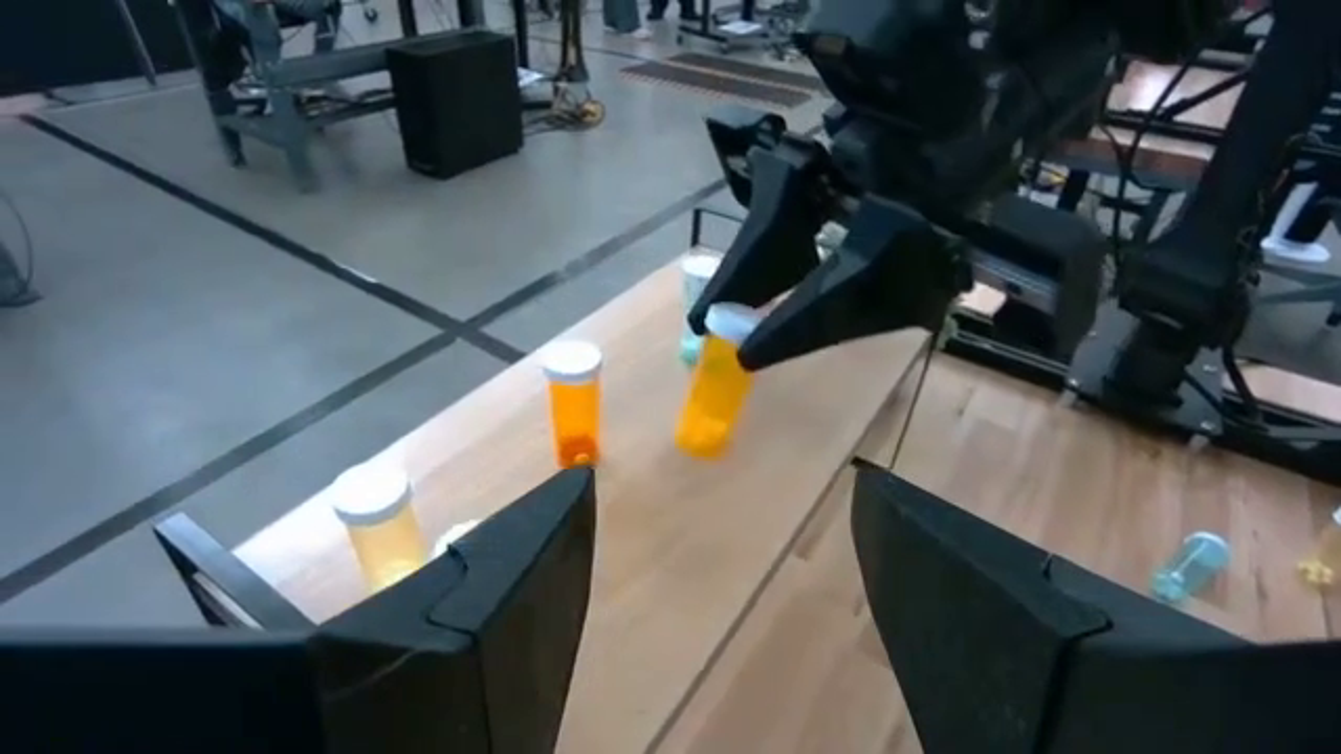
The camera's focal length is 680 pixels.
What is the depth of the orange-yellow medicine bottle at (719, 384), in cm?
28.9
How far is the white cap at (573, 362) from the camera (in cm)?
31.1
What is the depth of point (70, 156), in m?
3.173
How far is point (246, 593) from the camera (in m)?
0.239
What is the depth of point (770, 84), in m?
4.550
